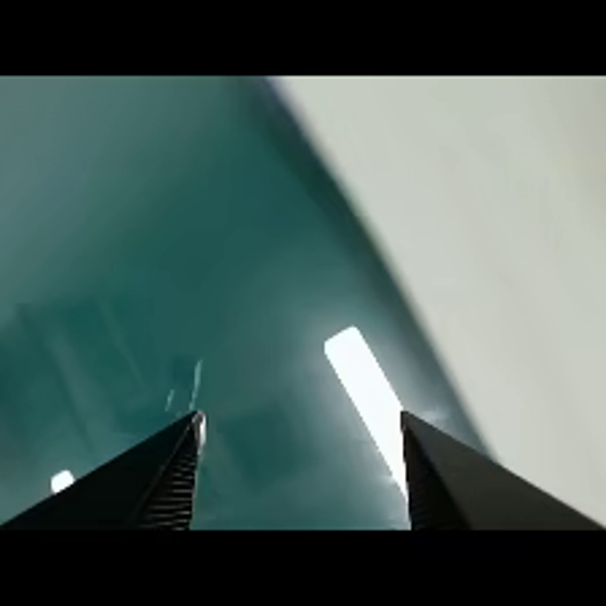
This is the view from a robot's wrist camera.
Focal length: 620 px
[request] Calculate the distance from point (104, 512) to point (485, 499).
A) 12.1 inches B) 2.7 inches C) 25.5 inches D) 5.7 inches
[reply] B) 2.7 inches
[request] I want to know how far point (431, 453) is from the camera.
A) 5.3 inches B) 0.6 inches C) 2.6 inches D) 1.2 inches
[reply] A) 5.3 inches
[request] Which is further off, point (104, 512) or point (412, 453)?
A) point (104, 512) B) point (412, 453)
[reply] B) point (412, 453)
[request] what's the real distance point (442, 463) to point (123, 466)
A) 2.6 inches B) 1.7 inches
[reply] A) 2.6 inches
[request] Point (412, 453) from point (431, 453), distance?
A) 0.9 inches B) 1.6 inches C) 0.5 inches
[reply] C) 0.5 inches
[request] Depth reading at point (485, 499)?
A) 4.4 inches B) 2.9 inches
[reply] A) 4.4 inches
[request] 2 inches — is point (442, 463) closer than that to the camera?
A) Yes B) No
[reply] B) No
